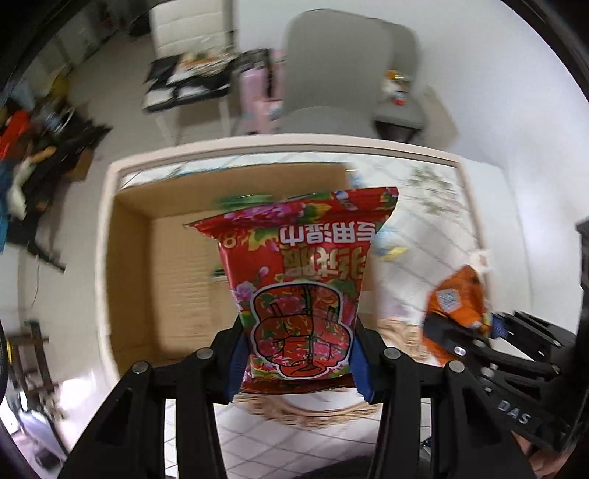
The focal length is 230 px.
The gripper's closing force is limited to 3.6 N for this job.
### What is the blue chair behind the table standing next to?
The chair behind the table is grey, not blue; another grey chair is beside it.

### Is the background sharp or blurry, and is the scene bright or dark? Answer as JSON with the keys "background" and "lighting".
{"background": "blurry", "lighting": "bright"}

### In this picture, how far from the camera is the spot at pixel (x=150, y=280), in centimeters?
31.5 cm.

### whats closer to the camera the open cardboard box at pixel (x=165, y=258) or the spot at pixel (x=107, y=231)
The spot at pixel (x=107, y=231).

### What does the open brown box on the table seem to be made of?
Cardboard

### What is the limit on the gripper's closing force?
The closing force is limited to 3.6 N.

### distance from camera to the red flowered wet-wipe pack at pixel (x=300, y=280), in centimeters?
8.8 cm.

